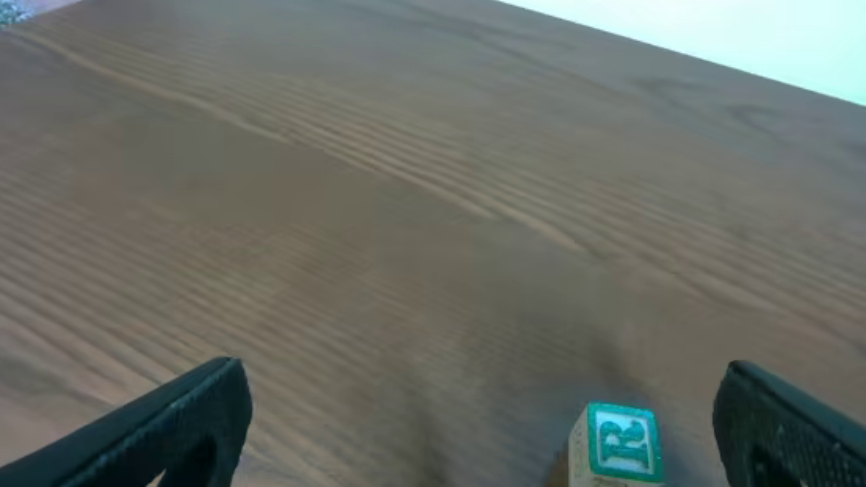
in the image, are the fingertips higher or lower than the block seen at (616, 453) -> higher
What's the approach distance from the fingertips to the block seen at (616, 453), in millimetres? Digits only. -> 66
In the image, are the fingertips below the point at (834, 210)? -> yes
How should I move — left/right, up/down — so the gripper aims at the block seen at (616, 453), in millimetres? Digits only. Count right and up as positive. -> (55, -104)
